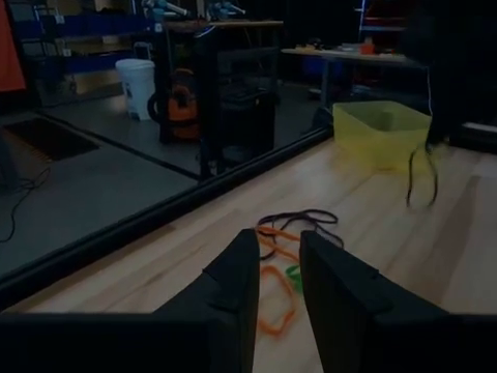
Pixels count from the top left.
1. Is the yellow basket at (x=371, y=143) sitting left or right of the fingertips?
right
2. How far should the end effector advance along its axis to be level with the yellow basket? [centimeters] No need to be exact.
41 cm
